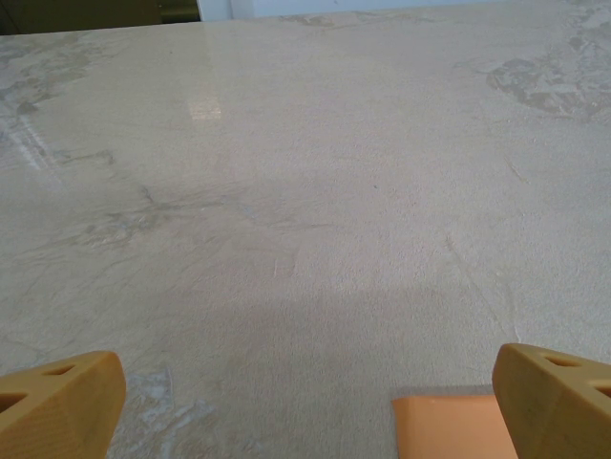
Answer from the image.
[request] How far does the camera sit from the point at <103, 46>? No need to be exact.
[reply] 35 centimetres
[request] distance the point at <410, 91> and the point at <433, 67>
No need to be exact.
[reply] 4 centimetres
[request] Please tell me the depth of the point at <387, 75> as seen from the camera. No need to be exact.
[reply] 30 centimetres
[request] Is the point at <433, 67> further away from the camera than the point at <526, 130>? Yes or no?
[reply] yes
[request] Checking: how far is the point at <242, 328> from my camera right now? No need to be exact.
[reply] 17 centimetres
